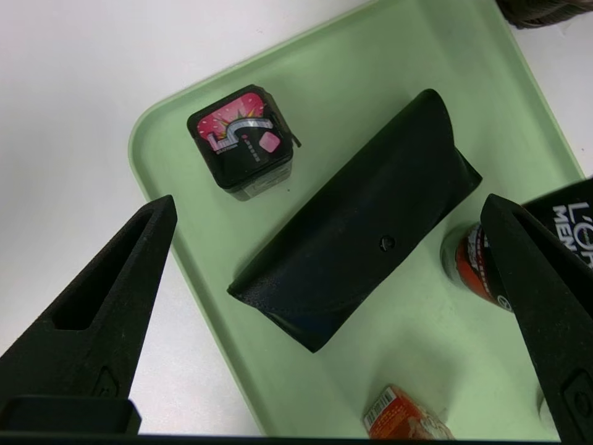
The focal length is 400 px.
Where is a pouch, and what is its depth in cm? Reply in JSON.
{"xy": [357, 229], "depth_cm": 23.8}
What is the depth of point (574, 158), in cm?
27.1
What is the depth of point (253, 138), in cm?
19.6
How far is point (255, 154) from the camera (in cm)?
19.6
